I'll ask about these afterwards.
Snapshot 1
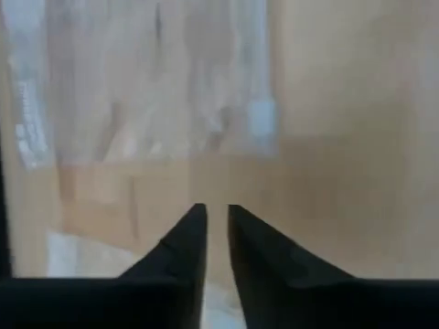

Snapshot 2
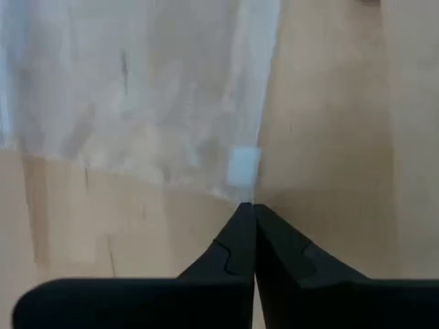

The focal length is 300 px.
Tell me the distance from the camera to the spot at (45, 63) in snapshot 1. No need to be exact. 16 cm
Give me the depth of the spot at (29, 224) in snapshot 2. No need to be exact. 16 cm
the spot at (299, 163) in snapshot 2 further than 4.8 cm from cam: yes
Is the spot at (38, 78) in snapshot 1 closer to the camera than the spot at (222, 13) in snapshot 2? no
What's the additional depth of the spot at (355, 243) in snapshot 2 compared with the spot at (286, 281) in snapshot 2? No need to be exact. 3 cm
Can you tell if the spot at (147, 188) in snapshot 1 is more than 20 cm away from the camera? no
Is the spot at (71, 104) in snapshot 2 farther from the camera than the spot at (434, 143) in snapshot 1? yes
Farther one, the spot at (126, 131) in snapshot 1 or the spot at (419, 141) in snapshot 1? the spot at (126, 131) in snapshot 1
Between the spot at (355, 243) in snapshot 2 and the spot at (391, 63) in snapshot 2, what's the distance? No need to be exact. 6 cm
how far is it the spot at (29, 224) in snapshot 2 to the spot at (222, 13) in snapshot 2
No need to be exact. 15 cm
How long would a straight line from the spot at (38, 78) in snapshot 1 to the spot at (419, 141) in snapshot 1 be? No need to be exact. 19 cm
